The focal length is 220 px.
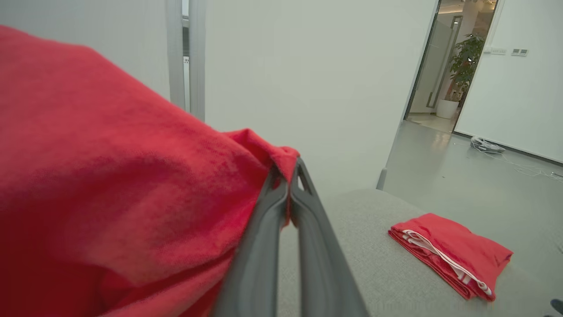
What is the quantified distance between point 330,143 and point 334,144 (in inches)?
0.84

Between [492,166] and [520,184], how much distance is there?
0.398 meters

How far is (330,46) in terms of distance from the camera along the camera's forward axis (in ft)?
2.351

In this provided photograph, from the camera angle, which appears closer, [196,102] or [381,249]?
[381,249]

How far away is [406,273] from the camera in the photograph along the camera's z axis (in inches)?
14.31

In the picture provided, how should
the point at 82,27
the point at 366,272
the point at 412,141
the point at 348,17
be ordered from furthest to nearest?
1. the point at 412,141
2. the point at 348,17
3. the point at 82,27
4. the point at 366,272

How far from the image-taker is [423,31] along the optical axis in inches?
36.87

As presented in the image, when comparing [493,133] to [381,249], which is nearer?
[381,249]

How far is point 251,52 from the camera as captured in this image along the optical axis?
1.933 feet

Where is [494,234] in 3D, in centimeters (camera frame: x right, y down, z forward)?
(131.6, 52.2, 126.7)

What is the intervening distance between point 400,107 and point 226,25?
2.947ft

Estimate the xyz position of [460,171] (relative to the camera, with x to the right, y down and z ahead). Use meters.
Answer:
(1.778, 0.205, 2.089)

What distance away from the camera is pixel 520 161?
2.507 m

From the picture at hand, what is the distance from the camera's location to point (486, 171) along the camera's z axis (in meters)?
2.145

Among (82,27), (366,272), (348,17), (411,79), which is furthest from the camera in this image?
(411,79)

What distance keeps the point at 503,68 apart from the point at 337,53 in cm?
364.9

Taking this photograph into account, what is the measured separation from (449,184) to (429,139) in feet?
4.809

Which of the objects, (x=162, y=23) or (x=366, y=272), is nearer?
(x=366, y=272)

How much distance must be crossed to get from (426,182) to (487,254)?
1.640 metres

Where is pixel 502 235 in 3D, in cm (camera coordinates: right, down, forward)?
(136.4, 52.7, 125.9)

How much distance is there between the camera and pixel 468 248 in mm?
412

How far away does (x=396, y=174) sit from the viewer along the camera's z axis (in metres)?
1.895

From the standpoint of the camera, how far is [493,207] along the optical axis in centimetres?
154.8
